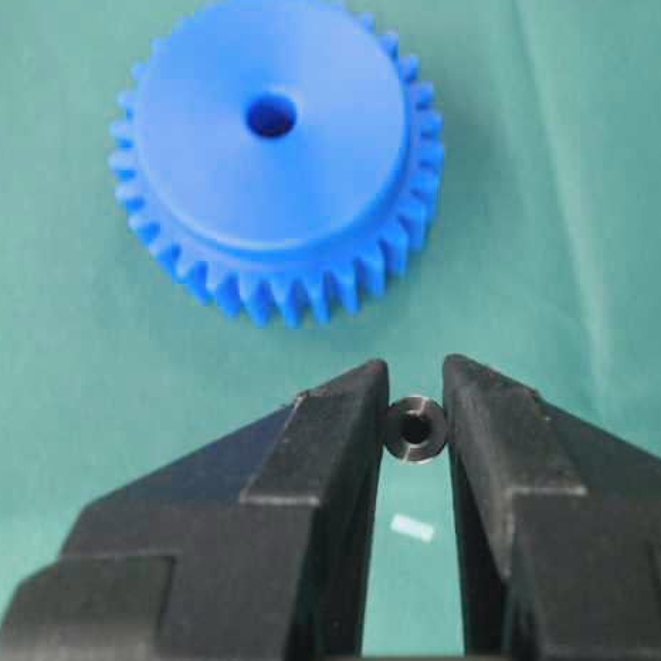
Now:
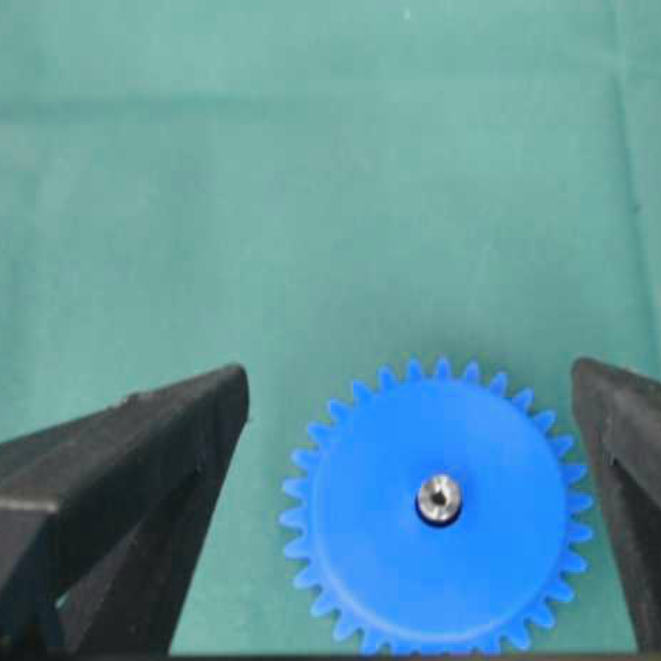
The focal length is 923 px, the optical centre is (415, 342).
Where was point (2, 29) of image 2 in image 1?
out of view
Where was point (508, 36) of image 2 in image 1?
out of view
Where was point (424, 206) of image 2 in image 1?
out of view
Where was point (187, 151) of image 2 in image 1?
out of view
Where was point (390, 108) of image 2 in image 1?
out of view
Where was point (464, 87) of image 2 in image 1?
out of view
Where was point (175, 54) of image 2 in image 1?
out of view
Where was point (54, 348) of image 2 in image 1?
out of view
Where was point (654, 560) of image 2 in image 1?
on the gripper
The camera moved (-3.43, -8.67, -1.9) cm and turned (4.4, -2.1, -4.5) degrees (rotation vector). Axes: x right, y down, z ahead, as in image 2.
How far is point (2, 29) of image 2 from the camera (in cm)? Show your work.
In image 1: out of view, so can't triangulate
Depth by eye ≈ 35.2 cm
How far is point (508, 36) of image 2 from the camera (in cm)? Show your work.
In image 1: out of view, so can't triangulate
Depth by eye ≈ 34.4 cm
